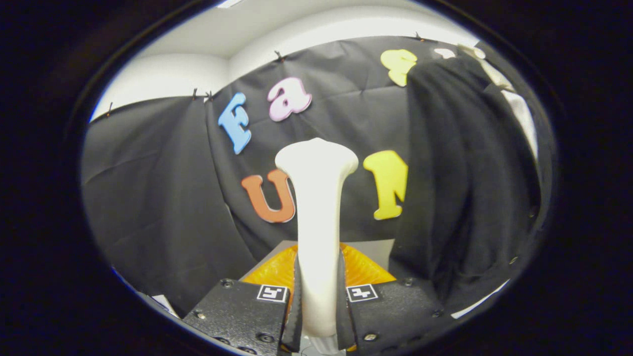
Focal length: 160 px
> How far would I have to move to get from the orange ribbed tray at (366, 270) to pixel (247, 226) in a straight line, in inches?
34.1 inches
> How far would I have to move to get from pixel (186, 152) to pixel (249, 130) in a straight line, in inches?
14.3 inches
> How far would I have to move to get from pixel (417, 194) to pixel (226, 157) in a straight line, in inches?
33.2 inches
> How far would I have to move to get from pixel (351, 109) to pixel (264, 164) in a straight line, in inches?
18.5 inches
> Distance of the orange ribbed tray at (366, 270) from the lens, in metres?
0.084 metres
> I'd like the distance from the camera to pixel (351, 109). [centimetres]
57.4 centimetres
